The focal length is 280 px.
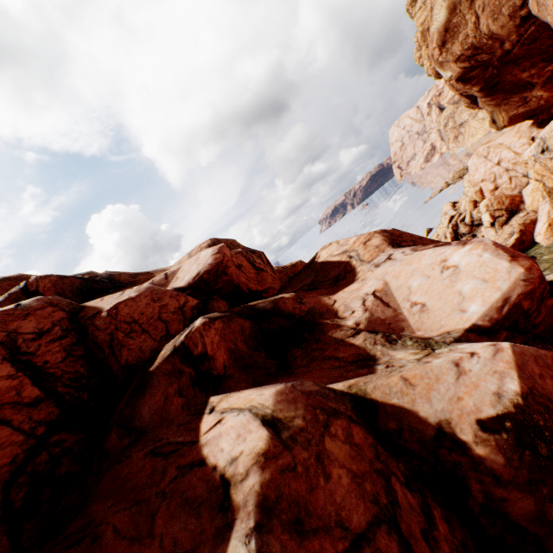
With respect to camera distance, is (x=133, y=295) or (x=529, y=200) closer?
(x=133, y=295)

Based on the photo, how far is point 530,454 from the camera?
18.3 feet

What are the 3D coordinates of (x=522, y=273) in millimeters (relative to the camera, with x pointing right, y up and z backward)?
(8752, 108, -9844)

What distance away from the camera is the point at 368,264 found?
1631 cm

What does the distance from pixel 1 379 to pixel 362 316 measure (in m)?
14.9

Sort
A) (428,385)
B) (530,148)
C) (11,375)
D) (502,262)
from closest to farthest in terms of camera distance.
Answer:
(428,385)
(502,262)
(11,375)
(530,148)

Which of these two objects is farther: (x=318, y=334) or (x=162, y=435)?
(x=318, y=334)

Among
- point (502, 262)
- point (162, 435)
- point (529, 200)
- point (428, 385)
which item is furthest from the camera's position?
point (529, 200)

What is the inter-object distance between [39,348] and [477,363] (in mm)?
16980

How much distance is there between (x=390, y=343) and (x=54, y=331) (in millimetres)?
15561

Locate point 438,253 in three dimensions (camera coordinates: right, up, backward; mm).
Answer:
(7585, 1072, -12945)

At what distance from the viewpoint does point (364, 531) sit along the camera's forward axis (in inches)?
192

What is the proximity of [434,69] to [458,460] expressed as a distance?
75.6m

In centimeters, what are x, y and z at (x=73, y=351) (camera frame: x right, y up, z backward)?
(-990, -364, -1345)

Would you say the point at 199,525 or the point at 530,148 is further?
the point at 530,148

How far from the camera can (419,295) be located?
39.8 ft

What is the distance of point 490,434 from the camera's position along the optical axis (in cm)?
592

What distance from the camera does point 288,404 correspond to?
6895 millimetres

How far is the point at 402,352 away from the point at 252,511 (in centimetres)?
685

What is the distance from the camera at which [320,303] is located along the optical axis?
14922 millimetres

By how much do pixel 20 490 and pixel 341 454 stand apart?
1122 cm

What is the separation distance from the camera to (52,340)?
43.5 ft

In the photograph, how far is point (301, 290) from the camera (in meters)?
16.8
